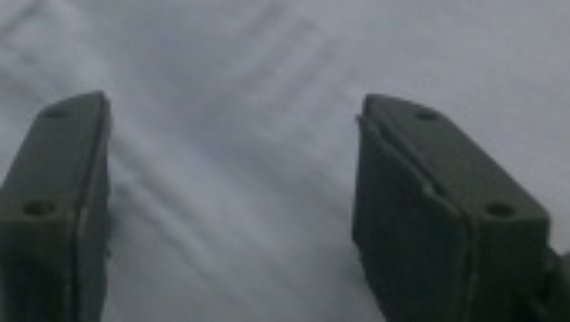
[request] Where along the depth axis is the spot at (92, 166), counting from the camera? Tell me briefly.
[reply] 3.1 inches or so.
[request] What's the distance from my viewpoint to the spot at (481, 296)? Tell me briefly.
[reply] Estimated at 2.8 inches.
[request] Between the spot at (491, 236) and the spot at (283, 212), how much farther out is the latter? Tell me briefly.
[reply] About 1.2 inches further away.
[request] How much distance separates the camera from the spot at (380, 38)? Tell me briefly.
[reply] Estimated at 4.9 inches.
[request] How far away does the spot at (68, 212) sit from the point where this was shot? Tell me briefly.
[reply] The camera is 2.7 inches from the spot at (68, 212).
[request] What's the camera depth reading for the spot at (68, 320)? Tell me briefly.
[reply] About 2.6 inches.
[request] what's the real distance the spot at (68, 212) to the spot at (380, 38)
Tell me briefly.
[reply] Straight line: 2.9 inches.
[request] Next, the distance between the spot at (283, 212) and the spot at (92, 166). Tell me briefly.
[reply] Close to 1.2 inches.
